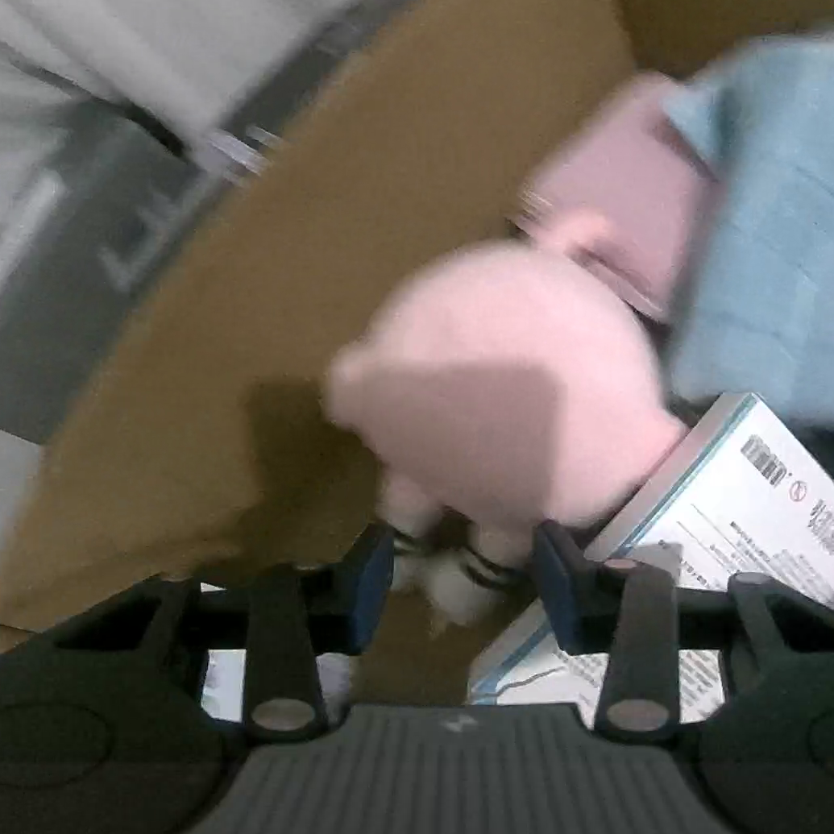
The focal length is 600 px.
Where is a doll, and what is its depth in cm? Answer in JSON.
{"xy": [500, 389], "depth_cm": 15.0}
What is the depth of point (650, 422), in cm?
15.0
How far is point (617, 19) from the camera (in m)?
0.21
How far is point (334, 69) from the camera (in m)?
0.48
